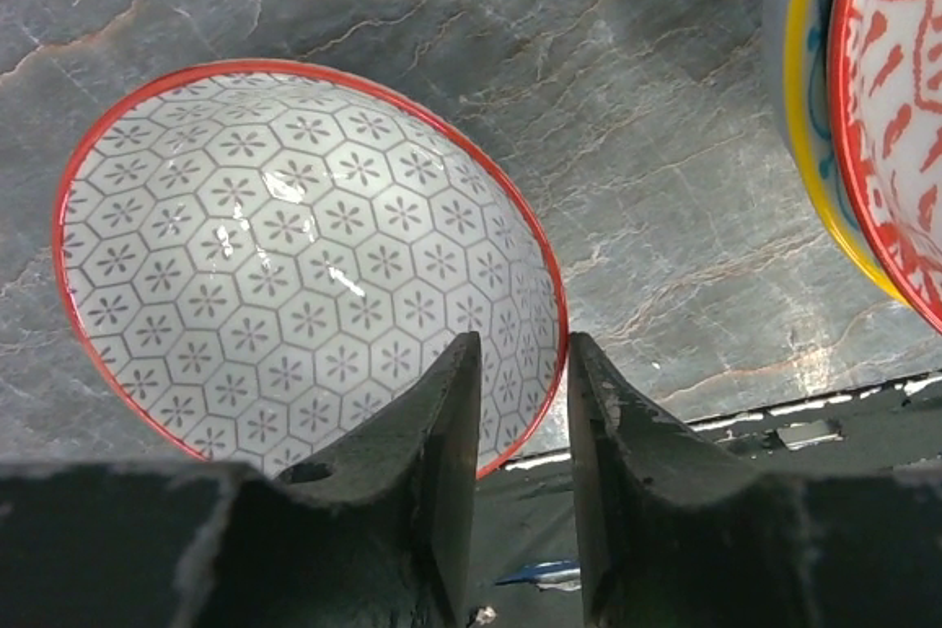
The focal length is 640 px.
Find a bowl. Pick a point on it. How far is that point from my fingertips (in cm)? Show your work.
Where the fingertips would meet: at (521, 347), depth ~ 14.9 cm
Bowl: at (281, 234), depth ~ 17.0 cm
Ahead = object depth - fingertip depth = 17.0 - 14.9 = 2.1 cm
Right of the fingertips ~ -6.5 cm
Down from the fingertips ~ -2.7 cm
Straight-line distance = sqrt(ahead**2 + right**2 + down**2) = sqrt(2.1**2 + (-6.5)**2 + (-2.7)**2) = 7.3 cm
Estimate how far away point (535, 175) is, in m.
0.18
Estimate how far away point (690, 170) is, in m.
0.18
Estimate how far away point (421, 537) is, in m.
0.07
